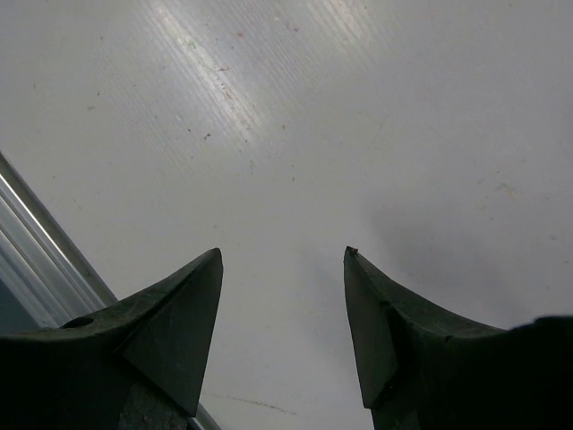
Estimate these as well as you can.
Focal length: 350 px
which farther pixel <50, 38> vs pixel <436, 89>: pixel <50, 38>
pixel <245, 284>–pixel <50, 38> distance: 10 inches
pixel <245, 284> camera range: 12 inches
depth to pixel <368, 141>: 10 inches
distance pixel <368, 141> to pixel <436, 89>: 2 inches
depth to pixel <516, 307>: 10 inches
